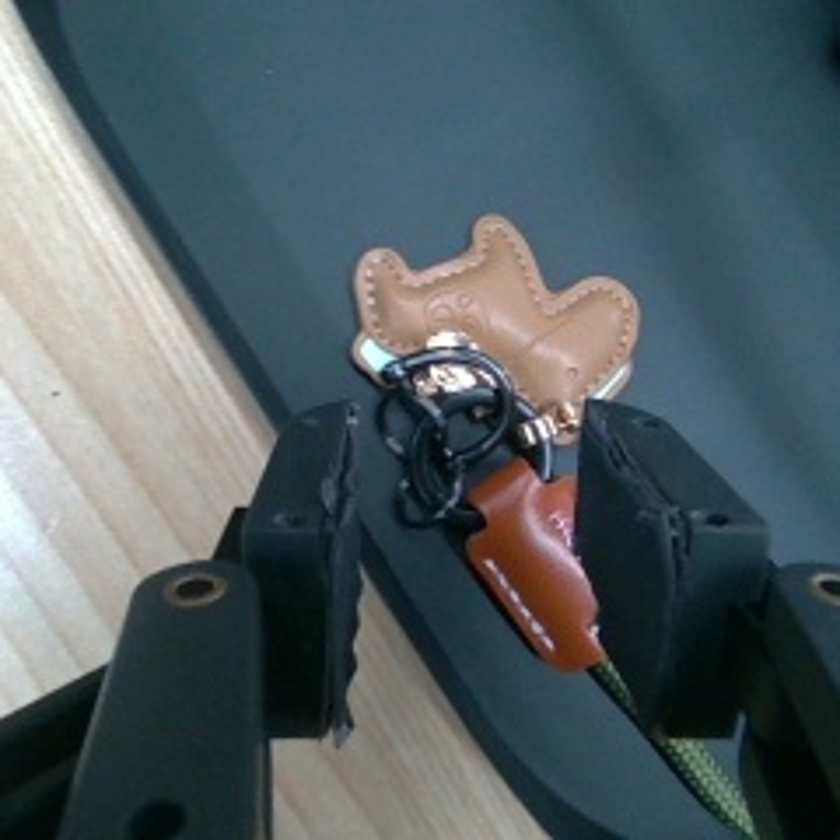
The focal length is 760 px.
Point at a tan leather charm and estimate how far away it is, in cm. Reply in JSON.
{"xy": [523, 551], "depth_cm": 13.3}
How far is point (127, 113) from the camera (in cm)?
15.6
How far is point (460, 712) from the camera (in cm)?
15.2
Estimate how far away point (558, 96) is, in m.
0.158
